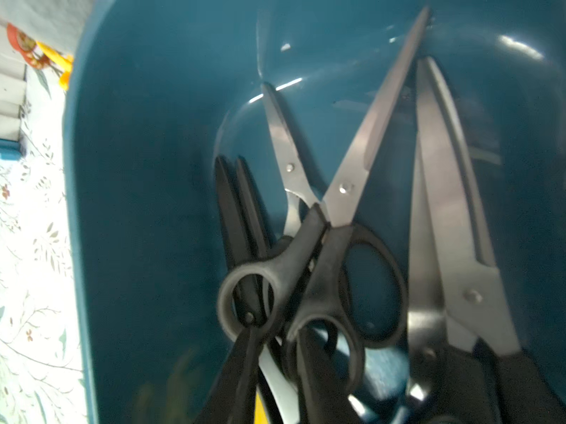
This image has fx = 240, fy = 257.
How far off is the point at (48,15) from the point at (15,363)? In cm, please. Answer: 31.5 cm
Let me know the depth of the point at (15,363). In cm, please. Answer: 23.8 cm
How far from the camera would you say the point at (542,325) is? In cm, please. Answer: 9.0 cm
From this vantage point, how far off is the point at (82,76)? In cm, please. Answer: 7.2 cm
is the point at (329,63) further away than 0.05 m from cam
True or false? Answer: true
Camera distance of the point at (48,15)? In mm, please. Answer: 105 mm
